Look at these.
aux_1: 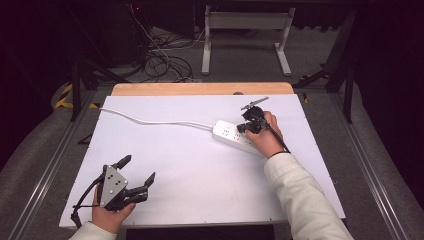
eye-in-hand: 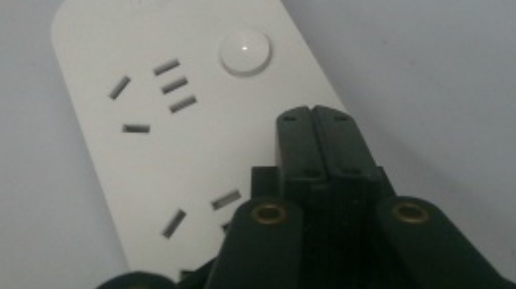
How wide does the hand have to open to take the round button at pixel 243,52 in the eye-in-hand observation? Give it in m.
0.014 m.
